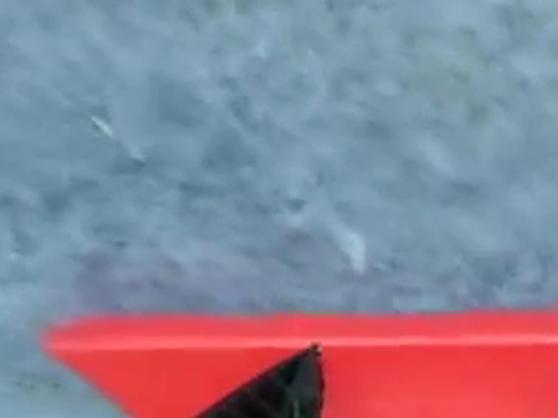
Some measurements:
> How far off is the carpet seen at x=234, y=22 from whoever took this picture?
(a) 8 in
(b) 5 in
(b) 5 in
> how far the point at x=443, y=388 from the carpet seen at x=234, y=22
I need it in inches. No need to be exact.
2 in.
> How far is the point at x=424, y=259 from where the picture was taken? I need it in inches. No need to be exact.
5 in.
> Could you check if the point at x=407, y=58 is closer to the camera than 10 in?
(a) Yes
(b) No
(a) Yes
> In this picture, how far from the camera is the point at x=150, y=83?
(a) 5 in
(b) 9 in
(a) 5 in
